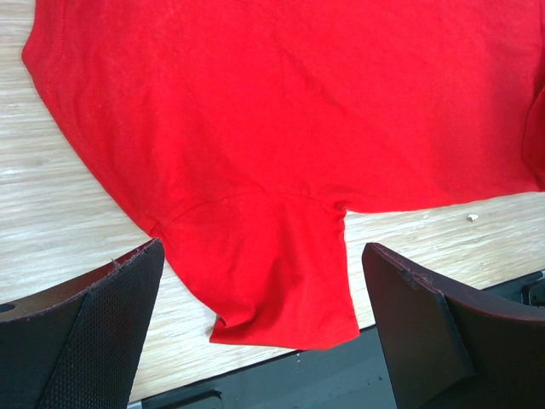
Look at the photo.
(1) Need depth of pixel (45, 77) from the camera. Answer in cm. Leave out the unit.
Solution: 26.6
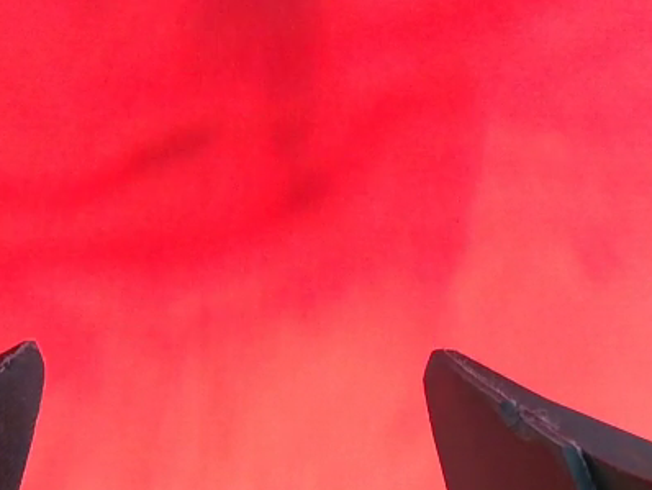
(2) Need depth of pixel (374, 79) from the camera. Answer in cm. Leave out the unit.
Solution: 17.1
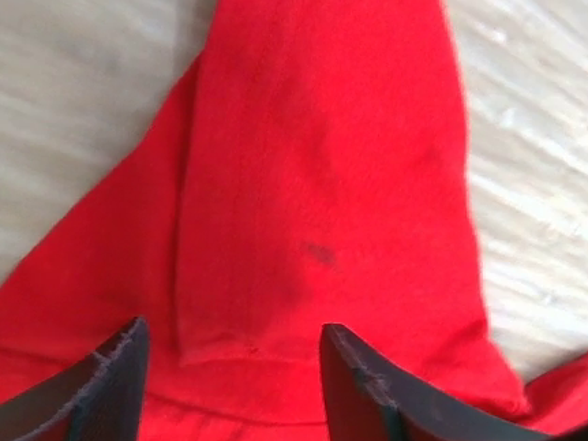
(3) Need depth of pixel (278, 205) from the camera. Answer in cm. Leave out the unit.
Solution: 16.0
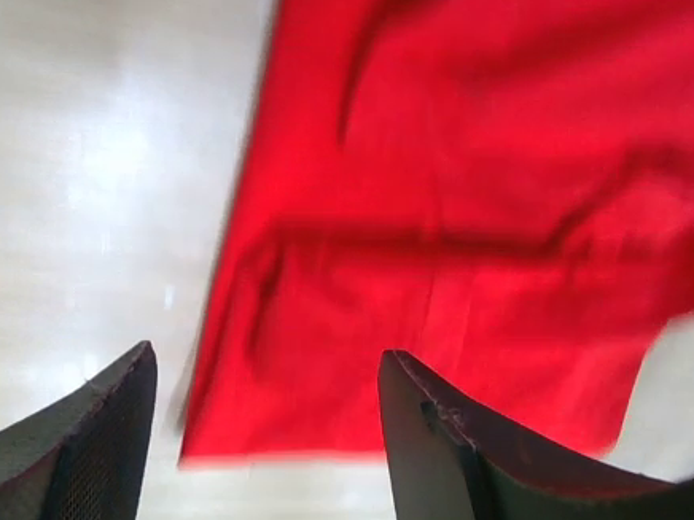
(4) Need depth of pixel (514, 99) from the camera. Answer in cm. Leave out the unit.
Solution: 26.2
